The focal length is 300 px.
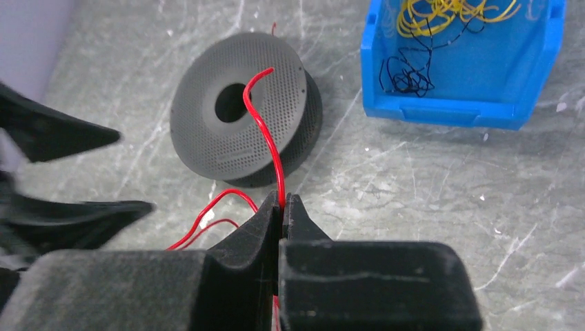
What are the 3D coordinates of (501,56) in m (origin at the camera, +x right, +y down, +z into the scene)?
(0.230, -0.121, 0.335)

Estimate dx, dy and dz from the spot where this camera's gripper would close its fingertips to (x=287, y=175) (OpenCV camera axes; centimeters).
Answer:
(-0.8, -0.4, 25.1)

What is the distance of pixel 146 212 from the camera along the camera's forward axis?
10.30 inches

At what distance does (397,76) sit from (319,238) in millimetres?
316

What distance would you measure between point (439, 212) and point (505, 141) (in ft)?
0.338

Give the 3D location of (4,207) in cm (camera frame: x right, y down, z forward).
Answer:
(-15.9, 2.4, 16.1)

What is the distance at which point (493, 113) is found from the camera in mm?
278

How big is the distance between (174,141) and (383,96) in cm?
27.2

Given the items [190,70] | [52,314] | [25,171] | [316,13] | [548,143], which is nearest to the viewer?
[52,314]

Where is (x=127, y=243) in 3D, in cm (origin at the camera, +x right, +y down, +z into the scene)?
(-27.4, 12.8, 47.6)

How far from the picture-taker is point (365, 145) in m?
0.373

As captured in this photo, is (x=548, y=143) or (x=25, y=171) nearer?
(x=548, y=143)

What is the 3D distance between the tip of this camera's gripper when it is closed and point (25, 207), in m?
0.152

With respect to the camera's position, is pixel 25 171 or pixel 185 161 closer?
pixel 185 161

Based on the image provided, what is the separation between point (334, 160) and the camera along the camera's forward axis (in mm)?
383

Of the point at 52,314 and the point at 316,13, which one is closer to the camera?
the point at 52,314

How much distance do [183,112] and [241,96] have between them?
0.266 ft

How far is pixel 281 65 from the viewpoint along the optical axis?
363mm

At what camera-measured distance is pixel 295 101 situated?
34.5cm

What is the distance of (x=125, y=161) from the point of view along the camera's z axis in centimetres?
51.9

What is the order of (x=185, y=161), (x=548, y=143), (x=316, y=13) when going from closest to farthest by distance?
(x=548, y=143), (x=185, y=161), (x=316, y=13)

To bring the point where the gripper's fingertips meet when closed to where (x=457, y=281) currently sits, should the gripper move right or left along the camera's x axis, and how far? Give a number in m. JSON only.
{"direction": "right", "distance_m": 0.023}

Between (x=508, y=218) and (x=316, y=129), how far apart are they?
23.2 centimetres

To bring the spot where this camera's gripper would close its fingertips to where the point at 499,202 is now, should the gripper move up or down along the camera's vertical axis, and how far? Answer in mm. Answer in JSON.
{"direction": "down", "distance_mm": 21}

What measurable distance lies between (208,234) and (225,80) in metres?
0.216

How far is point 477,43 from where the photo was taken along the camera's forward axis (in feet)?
1.139

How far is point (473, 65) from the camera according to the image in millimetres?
344
